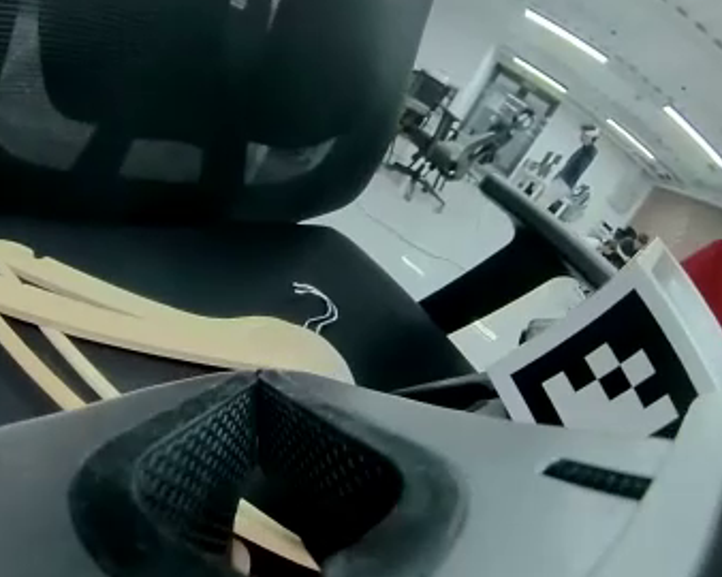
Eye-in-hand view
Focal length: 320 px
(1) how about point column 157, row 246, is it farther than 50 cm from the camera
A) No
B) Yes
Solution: A) No
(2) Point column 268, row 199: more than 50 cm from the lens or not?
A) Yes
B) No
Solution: B) No
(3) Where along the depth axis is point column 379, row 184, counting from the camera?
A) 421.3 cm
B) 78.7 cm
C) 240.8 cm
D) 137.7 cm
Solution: C) 240.8 cm
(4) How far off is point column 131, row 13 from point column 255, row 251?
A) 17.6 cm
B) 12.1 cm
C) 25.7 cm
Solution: C) 25.7 cm
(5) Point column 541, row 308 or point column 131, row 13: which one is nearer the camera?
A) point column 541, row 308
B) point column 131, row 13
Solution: B) point column 131, row 13
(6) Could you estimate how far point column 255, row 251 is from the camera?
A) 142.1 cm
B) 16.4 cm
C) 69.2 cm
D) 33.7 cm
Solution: D) 33.7 cm
